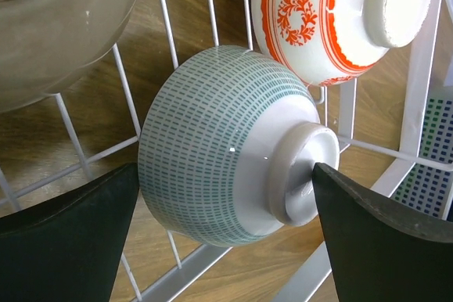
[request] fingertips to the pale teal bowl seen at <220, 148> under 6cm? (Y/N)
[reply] Y.
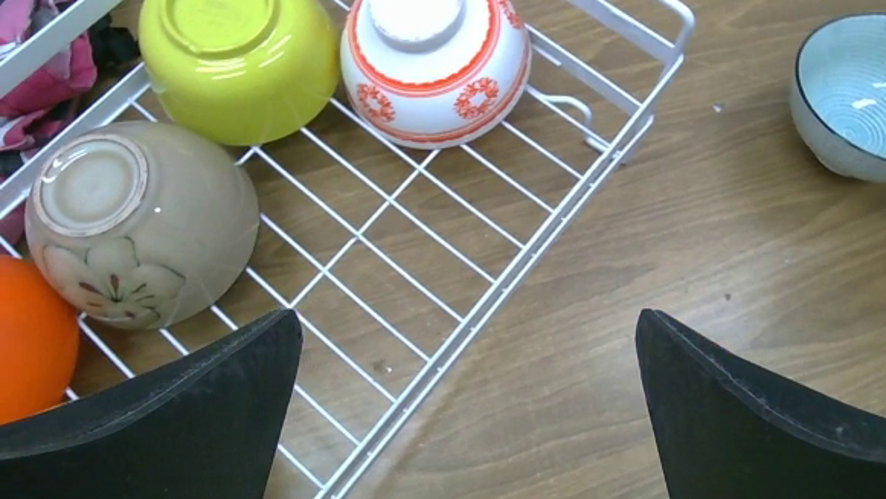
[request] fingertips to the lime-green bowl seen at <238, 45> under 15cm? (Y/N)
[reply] N.
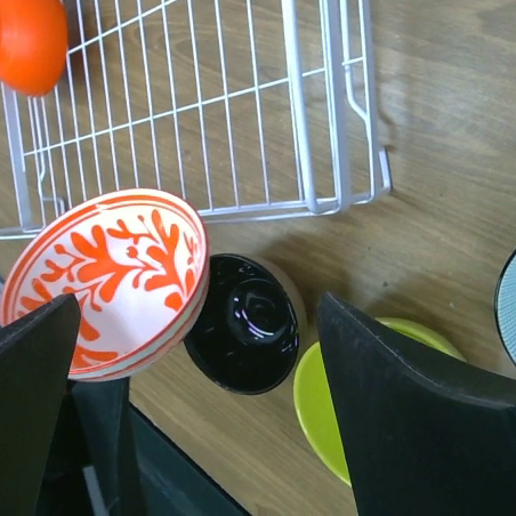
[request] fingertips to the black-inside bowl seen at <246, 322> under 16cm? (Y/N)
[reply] N.
